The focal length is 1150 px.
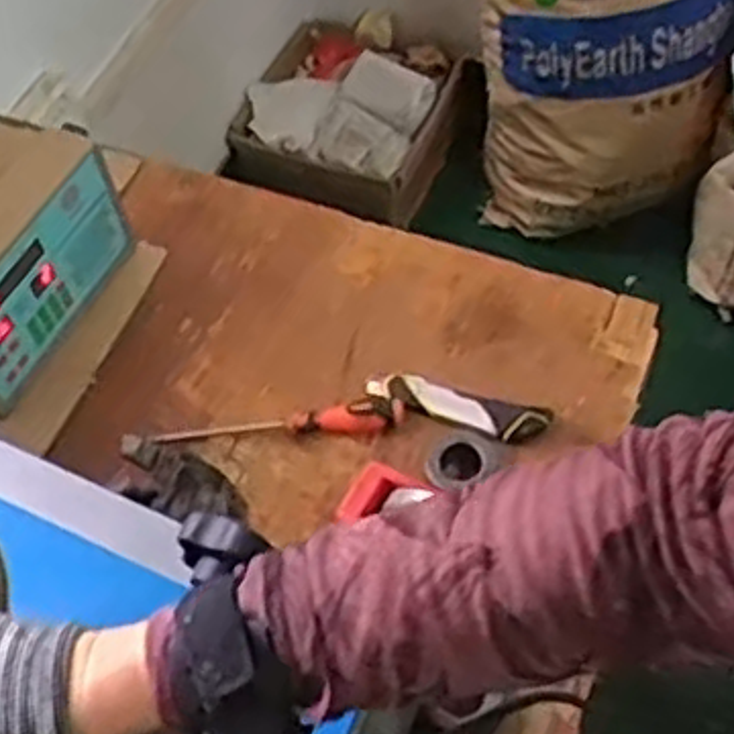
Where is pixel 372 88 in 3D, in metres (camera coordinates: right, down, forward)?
(0.008, -0.448, 1.827)

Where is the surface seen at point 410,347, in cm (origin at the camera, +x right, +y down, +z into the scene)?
(4.0, -1.8, 106.2)

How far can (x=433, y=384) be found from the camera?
1.026 m

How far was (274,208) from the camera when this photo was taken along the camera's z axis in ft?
3.785

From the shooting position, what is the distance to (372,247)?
112.5 cm

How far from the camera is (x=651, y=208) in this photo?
176.0cm

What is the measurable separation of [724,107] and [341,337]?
3.053 feet

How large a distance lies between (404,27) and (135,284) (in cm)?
93.8

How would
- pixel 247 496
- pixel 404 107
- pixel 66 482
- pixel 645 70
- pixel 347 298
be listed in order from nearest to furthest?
pixel 66 482 → pixel 247 496 → pixel 347 298 → pixel 645 70 → pixel 404 107

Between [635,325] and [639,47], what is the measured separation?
0.694 metres

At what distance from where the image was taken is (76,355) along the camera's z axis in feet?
3.502

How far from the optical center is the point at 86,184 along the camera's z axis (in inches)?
40.33

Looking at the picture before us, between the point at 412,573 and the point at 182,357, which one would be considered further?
the point at 182,357

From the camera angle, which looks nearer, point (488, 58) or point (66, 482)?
point (66, 482)

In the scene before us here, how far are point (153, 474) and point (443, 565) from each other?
59.2cm

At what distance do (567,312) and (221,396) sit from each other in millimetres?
327

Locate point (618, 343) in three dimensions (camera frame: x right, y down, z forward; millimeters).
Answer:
(227, -22, 1042)

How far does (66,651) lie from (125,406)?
0.660 metres

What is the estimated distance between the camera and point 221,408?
1.048m

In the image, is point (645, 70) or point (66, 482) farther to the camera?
point (645, 70)

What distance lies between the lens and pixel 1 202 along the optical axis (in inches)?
41.52

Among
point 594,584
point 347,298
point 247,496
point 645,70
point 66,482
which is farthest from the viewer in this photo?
point 645,70

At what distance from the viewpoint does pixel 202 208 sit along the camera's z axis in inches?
45.29
